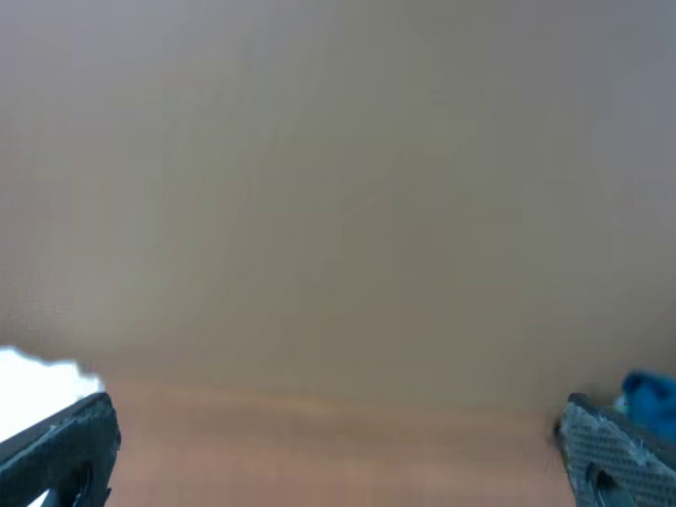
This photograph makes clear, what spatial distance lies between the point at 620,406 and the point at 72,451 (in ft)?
2.600

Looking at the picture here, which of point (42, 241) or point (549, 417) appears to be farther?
point (549, 417)

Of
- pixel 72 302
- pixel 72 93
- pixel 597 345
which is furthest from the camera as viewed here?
pixel 597 345

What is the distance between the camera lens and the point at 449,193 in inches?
23.83

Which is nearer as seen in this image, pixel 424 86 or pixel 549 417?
pixel 424 86

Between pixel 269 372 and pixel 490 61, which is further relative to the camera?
pixel 269 372

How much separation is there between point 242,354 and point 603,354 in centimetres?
54.8

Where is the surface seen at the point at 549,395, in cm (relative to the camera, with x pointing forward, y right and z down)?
(70.9, 33.2, 22.2)

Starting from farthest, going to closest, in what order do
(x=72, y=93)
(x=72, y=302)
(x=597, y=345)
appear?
(x=597, y=345), (x=72, y=302), (x=72, y=93)

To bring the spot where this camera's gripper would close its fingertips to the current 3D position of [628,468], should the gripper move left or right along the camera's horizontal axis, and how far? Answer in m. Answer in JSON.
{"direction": "right", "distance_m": 0.047}

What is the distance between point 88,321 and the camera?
60.1cm

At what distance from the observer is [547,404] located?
2.339ft

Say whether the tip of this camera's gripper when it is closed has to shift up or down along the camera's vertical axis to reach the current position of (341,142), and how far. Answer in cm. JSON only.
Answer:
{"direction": "up", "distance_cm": 17.3}

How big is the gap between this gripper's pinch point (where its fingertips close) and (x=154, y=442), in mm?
481

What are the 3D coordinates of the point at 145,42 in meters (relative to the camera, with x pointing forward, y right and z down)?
(0.521, -0.219, -0.241)

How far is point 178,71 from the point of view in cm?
53.2

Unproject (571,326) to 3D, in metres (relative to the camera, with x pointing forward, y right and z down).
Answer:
(0.680, 0.350, 0.109)

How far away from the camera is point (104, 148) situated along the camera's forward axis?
547 millimetres

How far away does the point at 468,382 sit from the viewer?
2.251ft

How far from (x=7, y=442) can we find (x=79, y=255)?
1.894 feet

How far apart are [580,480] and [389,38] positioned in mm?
550

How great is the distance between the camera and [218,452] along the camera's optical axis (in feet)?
1.643

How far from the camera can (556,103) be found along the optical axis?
1.931ft

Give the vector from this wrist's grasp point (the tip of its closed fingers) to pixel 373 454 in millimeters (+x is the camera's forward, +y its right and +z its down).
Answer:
(458, 44, 210)

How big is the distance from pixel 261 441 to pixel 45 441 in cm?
50.3

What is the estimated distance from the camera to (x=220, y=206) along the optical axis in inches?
22.82

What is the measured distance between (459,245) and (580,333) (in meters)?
0.248
